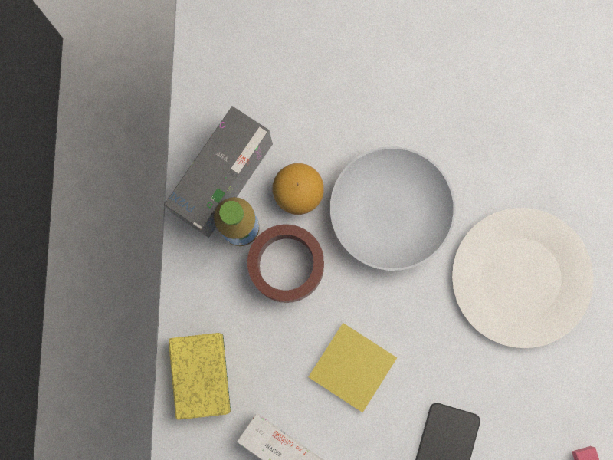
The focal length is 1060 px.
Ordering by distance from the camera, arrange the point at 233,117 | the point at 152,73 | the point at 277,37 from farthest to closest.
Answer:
the point at 152,73, the point at 277,37, the point at 233,117

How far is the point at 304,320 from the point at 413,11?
47.1 centimetres

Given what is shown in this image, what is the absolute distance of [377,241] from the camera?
58.26 inches

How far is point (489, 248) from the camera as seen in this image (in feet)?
4.837

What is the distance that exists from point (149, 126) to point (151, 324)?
0.415 metres

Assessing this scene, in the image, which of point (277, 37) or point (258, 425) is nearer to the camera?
point (258, 425)

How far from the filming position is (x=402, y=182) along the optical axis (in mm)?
1490

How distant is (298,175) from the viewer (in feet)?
4.704

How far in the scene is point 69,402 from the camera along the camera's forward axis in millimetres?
2160

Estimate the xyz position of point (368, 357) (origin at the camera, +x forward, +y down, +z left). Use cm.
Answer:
(145.6, 17.5, -8.6)

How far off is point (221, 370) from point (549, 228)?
0.494m

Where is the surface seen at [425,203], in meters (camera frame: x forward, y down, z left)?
(1.483, -0.037, -0.167)

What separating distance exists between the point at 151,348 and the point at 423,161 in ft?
3.022

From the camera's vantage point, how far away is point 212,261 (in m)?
1.485

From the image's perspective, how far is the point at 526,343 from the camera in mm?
1449

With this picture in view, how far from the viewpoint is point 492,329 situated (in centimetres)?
145.4
